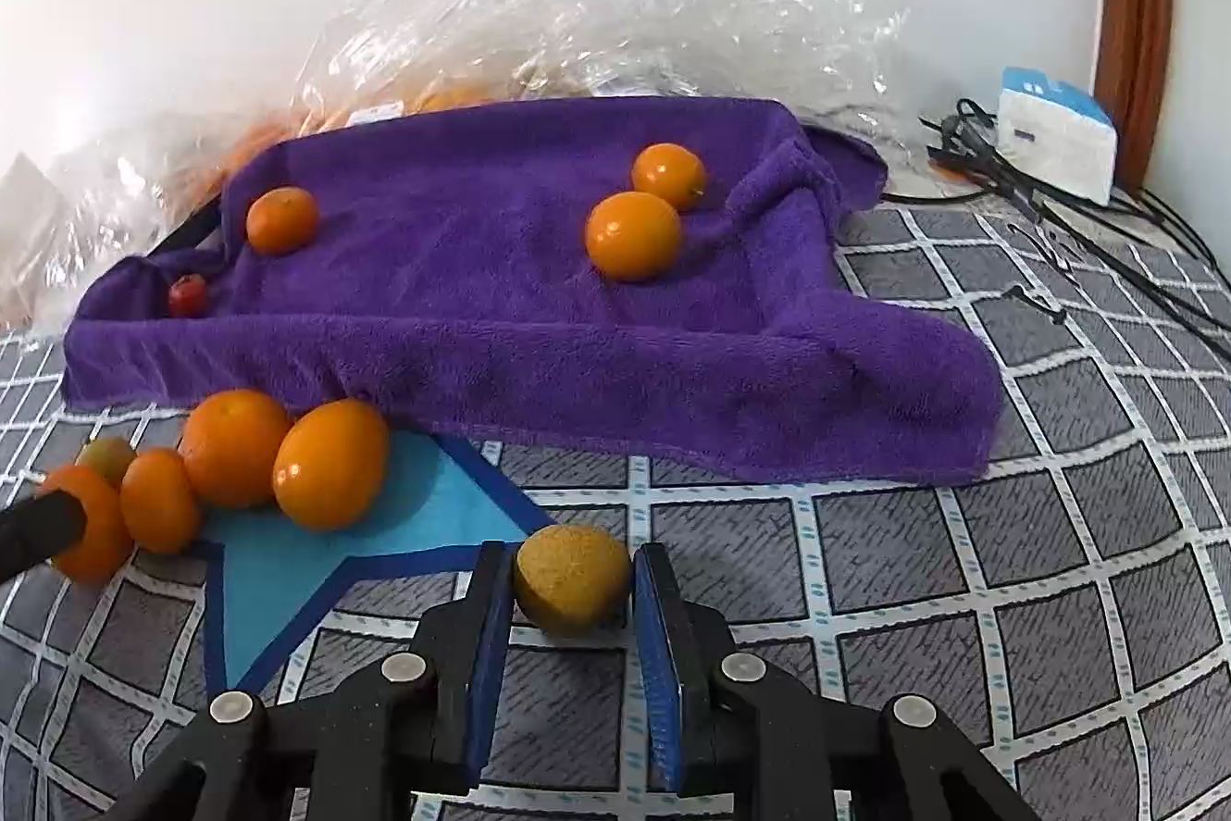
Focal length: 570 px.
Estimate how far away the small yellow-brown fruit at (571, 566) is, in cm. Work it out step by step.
True size: about 2.2 cm
Opposite edges: (571, 524), (571, 633)
Apparent size = 633 - 524 = 109 px
Distance = focal length * true size / apparent size = 570 * 2.2 / 109 = 11.5 cm
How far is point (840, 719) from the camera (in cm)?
6.5
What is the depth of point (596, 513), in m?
0.146
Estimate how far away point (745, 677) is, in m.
0.072
